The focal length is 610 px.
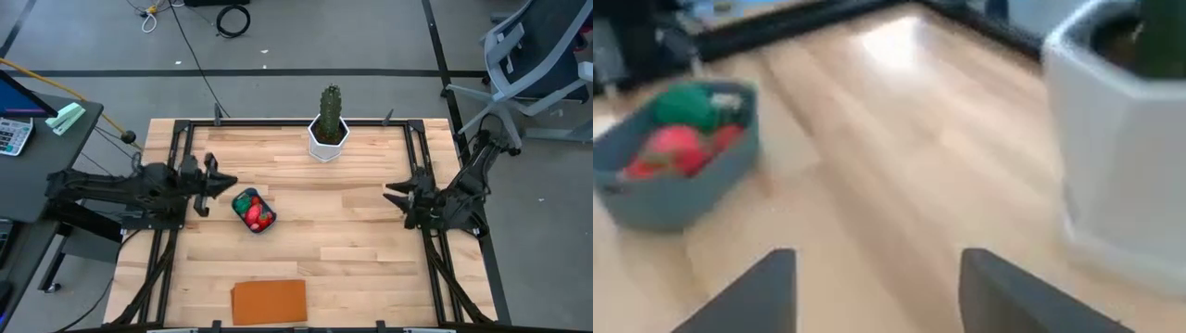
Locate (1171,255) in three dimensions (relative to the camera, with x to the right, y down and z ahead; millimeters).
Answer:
(154, 49, 353)

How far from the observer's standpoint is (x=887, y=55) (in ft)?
2.329

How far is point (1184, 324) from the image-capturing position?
0.354 metres

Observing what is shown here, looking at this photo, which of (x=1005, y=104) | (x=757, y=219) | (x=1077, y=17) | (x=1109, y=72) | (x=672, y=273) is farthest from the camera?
(x=1005, y=104)

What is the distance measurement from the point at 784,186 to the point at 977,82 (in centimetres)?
23.7

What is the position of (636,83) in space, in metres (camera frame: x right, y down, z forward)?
(-0.312, -0.102, 0.726)

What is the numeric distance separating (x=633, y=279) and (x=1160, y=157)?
0.348 m

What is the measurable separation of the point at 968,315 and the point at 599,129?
63.3cm

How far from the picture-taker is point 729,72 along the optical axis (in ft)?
2.377

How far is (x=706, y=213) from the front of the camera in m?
0.484

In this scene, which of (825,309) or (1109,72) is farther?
(825,309)

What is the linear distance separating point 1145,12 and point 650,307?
0.349 meters

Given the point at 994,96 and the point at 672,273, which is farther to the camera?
the point at 994,96

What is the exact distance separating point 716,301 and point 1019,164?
1.428 ft

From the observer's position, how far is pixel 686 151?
488mm

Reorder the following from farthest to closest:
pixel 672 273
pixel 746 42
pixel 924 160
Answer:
pixel 746 42 → pixel 924 160 → pixel 672 273

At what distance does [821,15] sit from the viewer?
2.656 feet

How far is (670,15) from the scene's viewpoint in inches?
31.16

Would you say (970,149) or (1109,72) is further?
(970,149)

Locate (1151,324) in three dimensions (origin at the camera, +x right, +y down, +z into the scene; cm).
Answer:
(14.4, 8.8, 35.6)

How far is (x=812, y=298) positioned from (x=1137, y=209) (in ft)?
0.657

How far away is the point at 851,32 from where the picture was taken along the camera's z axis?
782mm

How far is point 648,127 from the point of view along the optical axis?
529 mm
